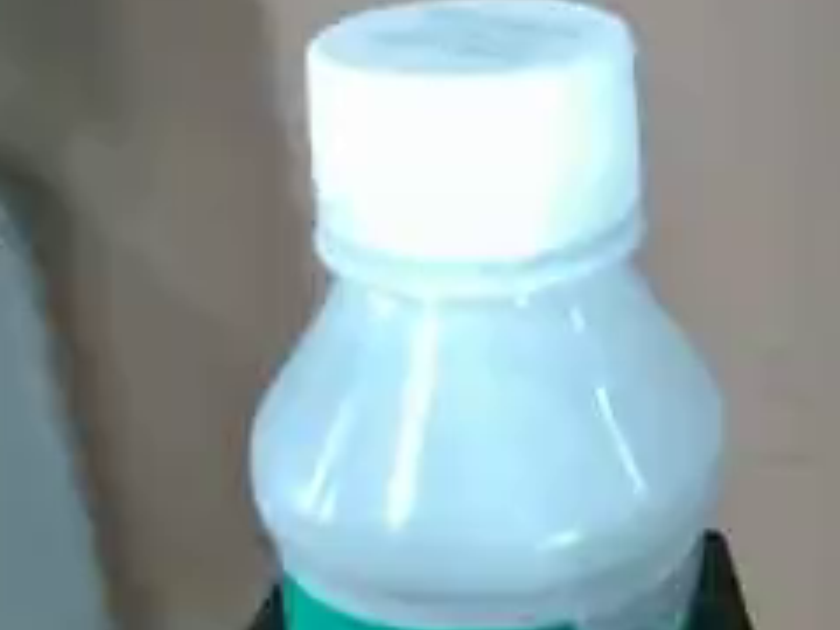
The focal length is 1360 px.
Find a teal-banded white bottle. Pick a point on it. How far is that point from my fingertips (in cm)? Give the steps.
Where the fingertips would meet: at (521, 589), depth ≈ 15.6 cm
Teal-banded white bottle: at (488, 456), depth ≈ 10.9 cm
Ahead = object depth − fingertip depth = 10.9 − 15.6 = -4.7 cm
Right of the fingertips ≈ 0.0 cm
Down from the fingertips ≈ -2.7 cm
Distance = √(ahead² + right² + down²) = √((-4.7)² + 0.0² + (-2.7)²) = 5.4 cm
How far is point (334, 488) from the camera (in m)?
0.11
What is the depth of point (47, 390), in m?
0.35
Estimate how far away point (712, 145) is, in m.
0.33
